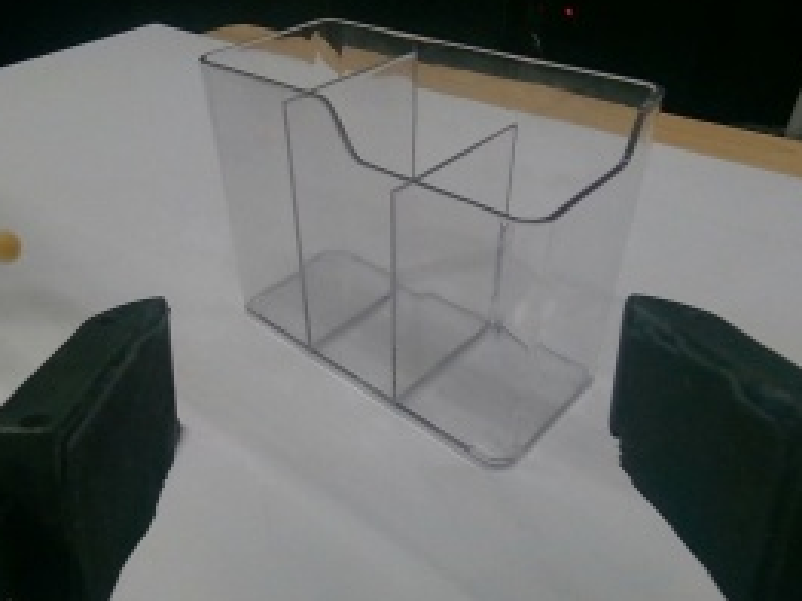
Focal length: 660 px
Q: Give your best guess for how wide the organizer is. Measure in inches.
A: 5.1 inches
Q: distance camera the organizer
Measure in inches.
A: 8.4 inches
